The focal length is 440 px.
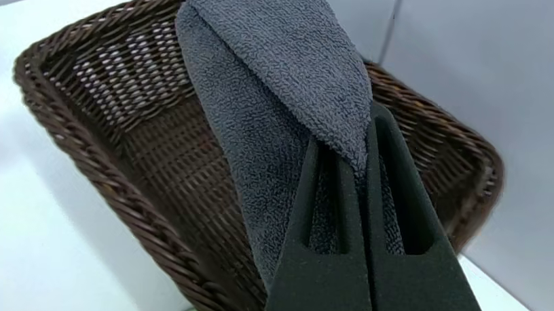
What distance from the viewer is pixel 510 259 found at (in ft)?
1.04

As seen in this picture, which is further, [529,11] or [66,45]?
[66,45]

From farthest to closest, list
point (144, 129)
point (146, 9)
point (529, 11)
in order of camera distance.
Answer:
point (144, 129), point (146, 9), point (529, 11)

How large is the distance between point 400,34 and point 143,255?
24.7cm

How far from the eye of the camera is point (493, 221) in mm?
313

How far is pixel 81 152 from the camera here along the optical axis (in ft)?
0.90

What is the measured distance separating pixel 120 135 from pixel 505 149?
0.32 m

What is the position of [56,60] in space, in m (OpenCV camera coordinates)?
(-0.164, -0.071, 0.340)

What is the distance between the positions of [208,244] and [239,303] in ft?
0.40

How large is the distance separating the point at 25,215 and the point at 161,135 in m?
0.12

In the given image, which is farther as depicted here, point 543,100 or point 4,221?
point 4,221

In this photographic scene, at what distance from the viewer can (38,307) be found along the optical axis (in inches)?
11.92

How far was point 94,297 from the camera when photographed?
310 mm

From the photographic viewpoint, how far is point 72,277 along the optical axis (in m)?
0.32

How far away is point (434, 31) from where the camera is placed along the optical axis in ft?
0.94

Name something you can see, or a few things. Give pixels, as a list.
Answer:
- folded dark grey cloth [273,85]

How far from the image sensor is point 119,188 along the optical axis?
25.8cm

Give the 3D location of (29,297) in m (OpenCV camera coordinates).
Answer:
(-0.162, 0.093, 0.307)
